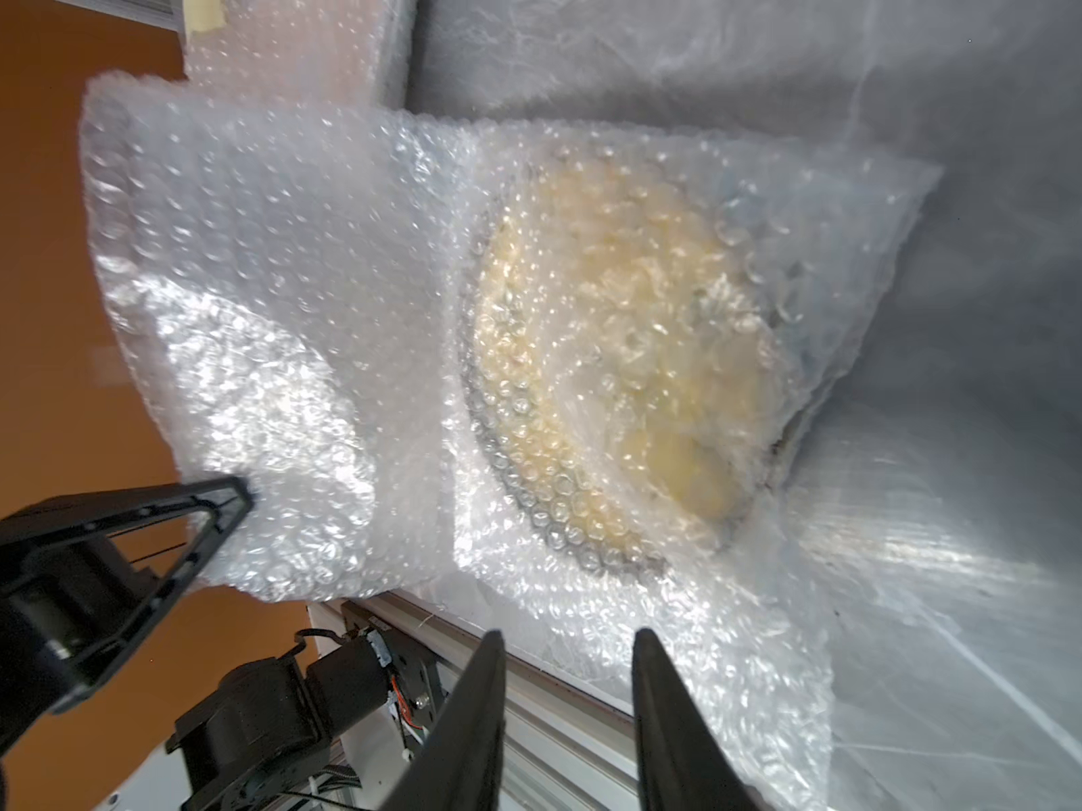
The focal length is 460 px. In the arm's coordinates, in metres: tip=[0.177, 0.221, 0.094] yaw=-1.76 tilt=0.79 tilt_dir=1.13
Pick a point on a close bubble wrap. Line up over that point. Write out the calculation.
Close bubble wrap: pixel (503, 342)
Where the gripper would land: (754, 500)
Error right in the picture ≈ -0.100 m
Error up in the picture ≈ 0.043 m
Picture right, in the arm's axes = (cos(yaw), sin(yaw)) = (cos(-1.76), sin(-1.76)) = (-0.188, -0.982)
Picture up, in the arm's axes = (-sin(yaw), cos(yaw)) = (0.982, -0.188)
Move = error right × picture right + error up × picture up = -0.100 × (-0.188, -0.982) + 0.043 × (0.982, -0.188) = (0.061, 0.090) m
Goal = tip + move = (0.177, 0.221) + (0.061, 0.090) = (0.238, 0.311) m
Length of the move = √(0.061² + 0.090²) = 0.109 m
Lined up to begin with (within 0.02 m)? 0.109 ≥ 0.02, so no
